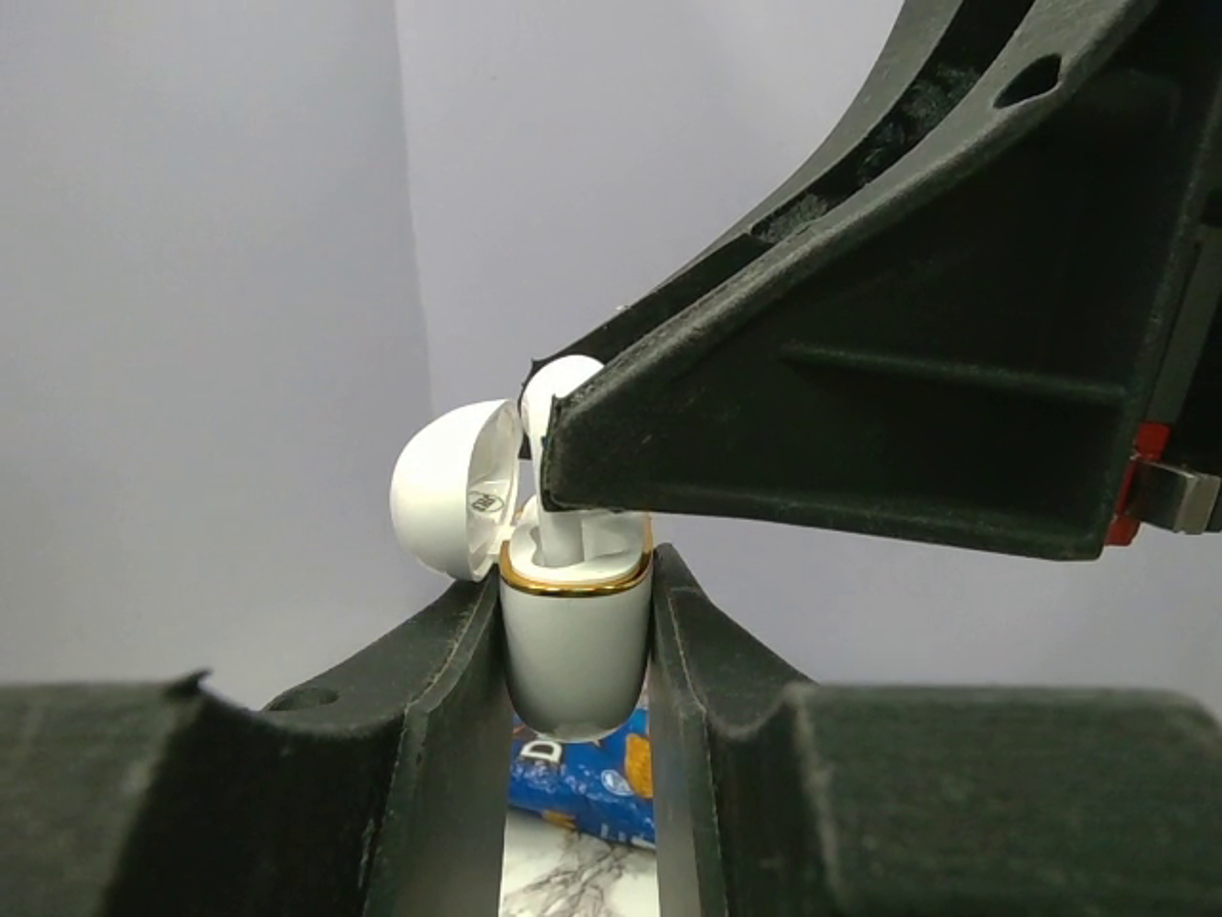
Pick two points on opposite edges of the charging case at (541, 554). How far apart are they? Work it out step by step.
Real span ≈ 5.2 cm
Endpoints: (445, 415), (638, 695)
Span in the image = sqrt((638 - 445)^2 + (695 - 415)^2) = 340 px
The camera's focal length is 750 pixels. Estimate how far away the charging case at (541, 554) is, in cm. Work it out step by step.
Depth = focal length * real span / span in the image = 750 * 5.2 / 340 = 11.5 cm
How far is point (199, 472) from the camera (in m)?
0.658
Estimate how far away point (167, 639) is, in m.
0.650
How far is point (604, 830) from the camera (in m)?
0.587
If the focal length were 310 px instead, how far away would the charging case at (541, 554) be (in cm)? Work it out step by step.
Depth = focal length * real span / span in the image = 310 * 5.2 / 340 = 4.7 cm
